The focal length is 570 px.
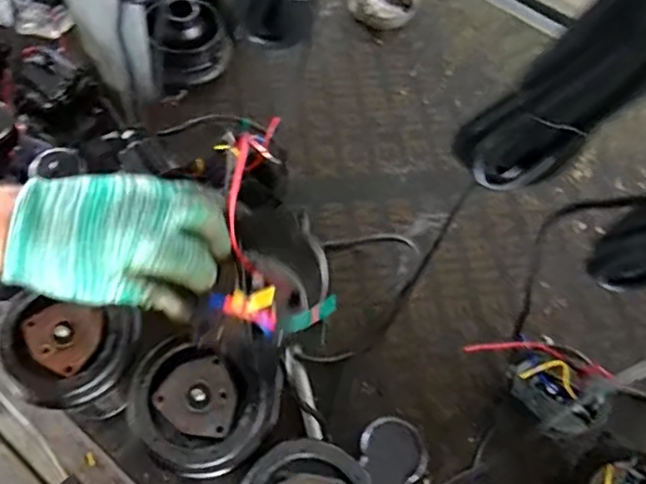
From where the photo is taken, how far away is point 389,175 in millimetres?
815

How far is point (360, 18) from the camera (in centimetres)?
92.8

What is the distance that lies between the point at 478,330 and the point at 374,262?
0.498ft

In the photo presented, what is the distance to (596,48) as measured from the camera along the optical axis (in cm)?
30.2

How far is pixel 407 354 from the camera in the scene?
701 mm

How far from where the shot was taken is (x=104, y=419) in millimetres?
609

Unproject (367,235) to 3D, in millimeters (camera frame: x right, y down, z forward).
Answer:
(57, -9, 768)

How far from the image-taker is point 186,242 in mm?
343

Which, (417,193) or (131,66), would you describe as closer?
(131,66)

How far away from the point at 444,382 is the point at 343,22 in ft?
1.89

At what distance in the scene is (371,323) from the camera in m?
0.70

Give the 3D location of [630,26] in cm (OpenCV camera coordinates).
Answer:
(14.0, -10.0, 27.7)

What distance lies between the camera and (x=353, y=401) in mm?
661

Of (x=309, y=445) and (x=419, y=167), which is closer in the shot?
(x=309, y=445)

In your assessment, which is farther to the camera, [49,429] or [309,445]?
[49,429]

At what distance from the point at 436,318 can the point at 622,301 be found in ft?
0.81

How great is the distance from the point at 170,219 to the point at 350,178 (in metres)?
0.49

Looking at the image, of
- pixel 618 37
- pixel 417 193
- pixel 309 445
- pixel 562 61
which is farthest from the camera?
pixel 417 193

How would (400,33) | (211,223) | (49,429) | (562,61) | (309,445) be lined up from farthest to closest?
(400,33)
(49,429)
(309,445)
(211,223)
(562,61)

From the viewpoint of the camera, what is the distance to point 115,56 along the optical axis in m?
0.67

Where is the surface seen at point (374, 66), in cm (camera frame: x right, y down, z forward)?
(7.9, -27.5, 89.7)

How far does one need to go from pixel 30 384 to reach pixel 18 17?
62.9cm

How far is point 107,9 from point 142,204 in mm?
387
